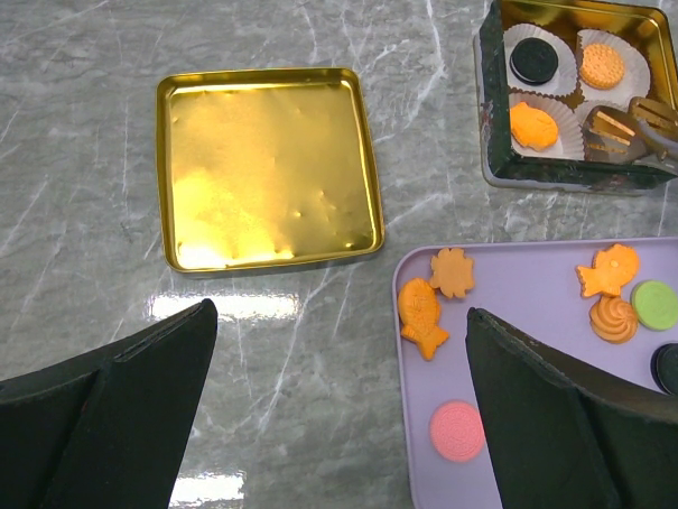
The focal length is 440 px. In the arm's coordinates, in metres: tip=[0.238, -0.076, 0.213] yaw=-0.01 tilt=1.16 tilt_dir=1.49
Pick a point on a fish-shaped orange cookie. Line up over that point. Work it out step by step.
Fish-shaped orange cookie: pixel (419, 307)
Where the gripper would land: (309, 355)
Error right in the image ~ 0.083 m
Error up in the image ~ 0.037 m
Image right, in the arm's axes = (cos(yaw), sin(yaw)) = (cos(-0.01), sin(-0.01)) = (1.000, -0.010)
Image up, in the arm's axes = (-sin(yaw), cos(yaw)) = (0.010, 1.000)
Move = error right * image right + error up * image up = 0.083 * (1.000, -0.010) + 0.037 * (0.010, 1.000) = (0.083, 0.036) m
Target = tip + move = (0.238, -0.076) + (0.083, 0.036) = (0.321, -0.040) m
Distance to move = sqrt(0.083**2 + 0.036**2) = 0.090 m
Lined up already (within 0.02 m)? 0.090 >= 0.02, so no
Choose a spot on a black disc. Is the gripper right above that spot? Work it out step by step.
Black disc: pixel (533, 57)
Where the gripper would land: (309, 355)
Error right in the image ~ 0.204 m
Error up in the image ~ 0.283 m
Image right, in the arm's axes = (cos(yaw), sin(yaw)) = (cos(-0.01), sin(-0.01)) = (1.000, -0.010)
Image up, in the arm's axes = (-sin(yaw), cos(yaw)) = (0.010, 1.000)
Move = error right * image right + error up * image up = 0.204 * (1.000, -0.010) + 0.283 * (0.010, 1.000) = (0.207, 0.281) m
Target = tip + move = (0.238, -0.076) + (0.207, 0.281) = (0.445, 0.205) m
Distance to move = sqrt(0.207**2 + 0.281**2) = 0.349 m
Lined up (within 0.02 m)? 0.349 >= 0.02, so no
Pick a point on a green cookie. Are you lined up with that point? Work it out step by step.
Green cookie: pixel (656, 302)
Where the gripper would land: (309, 355)
Error right in the image ~ 0.301 m
Error up in the image ~ 0.050 m
Image right, in the arm's axes = (cos(yaw), sin(yaw)) = (cos(-0.01), sin(-0.01)) = (1.000, -0.010)
Image up, in the arm's axes = (-sin(yaw), cos(yaw)) = (0.010, 1.000)
Move = error right * image right + error up * image up = 0.301 * (1.000, -0.010) + 0.050 * (0.010, 1.000) = (0.301, 0.047) m
Target = tip + move = (0.238, -0.076) + (0.301, 0.047) = (0.539, -0.029) m
Distance to move = sqrt(0.301**2 + 0.047**2) = 0.305 m
Lined up (within 0.02 m)? 0.305 >= 0.02, so no
